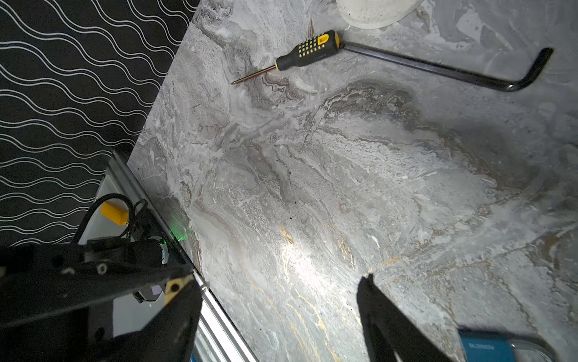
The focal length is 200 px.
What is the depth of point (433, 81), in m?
0.23
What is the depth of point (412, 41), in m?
0.24
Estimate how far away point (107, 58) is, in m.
0.42
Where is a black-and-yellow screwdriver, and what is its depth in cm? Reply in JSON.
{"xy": [322, 46], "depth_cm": 26.7}
